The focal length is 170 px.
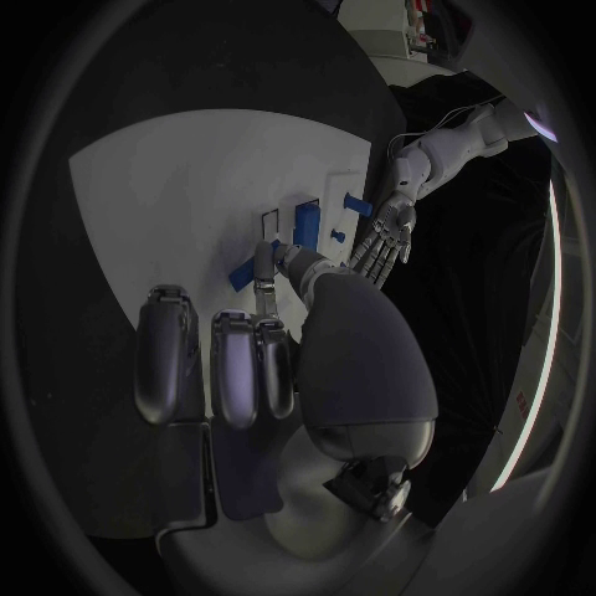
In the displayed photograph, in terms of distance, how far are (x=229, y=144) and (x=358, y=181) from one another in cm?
24.3

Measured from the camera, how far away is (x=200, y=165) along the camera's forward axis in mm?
86

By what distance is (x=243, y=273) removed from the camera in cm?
13.6

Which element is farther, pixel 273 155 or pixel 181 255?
pixel 273 155

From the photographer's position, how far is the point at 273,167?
0.130 metres

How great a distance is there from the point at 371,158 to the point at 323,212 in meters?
0.204

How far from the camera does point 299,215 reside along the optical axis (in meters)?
0.148

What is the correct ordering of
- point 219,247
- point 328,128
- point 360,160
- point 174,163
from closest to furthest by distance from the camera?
point 174,163 → point 219,247 → point 328,128 → point 360,160

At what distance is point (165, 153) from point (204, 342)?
0.408 ft

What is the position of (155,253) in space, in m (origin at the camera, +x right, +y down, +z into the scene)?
(-0.088, -0.022, 0.083)

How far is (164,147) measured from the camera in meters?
0.064

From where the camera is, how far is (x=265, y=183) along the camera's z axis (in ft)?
0.427

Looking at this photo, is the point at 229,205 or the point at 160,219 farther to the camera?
the point at 229,205

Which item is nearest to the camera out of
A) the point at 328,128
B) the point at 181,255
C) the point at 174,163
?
the point at 174,163

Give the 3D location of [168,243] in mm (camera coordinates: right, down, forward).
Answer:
(-82, -28, 88)

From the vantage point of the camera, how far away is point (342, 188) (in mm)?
221

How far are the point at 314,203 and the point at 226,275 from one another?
0.106 meters

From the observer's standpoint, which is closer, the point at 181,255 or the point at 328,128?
the point at 181,255

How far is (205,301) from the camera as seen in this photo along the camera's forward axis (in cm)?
12.8

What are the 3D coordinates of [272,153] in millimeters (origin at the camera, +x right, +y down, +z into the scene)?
(-19, -99, 123)

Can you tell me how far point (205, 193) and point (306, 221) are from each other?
0.090 meters

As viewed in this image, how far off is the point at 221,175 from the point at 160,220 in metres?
0.048

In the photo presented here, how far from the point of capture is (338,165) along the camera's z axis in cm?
20.2
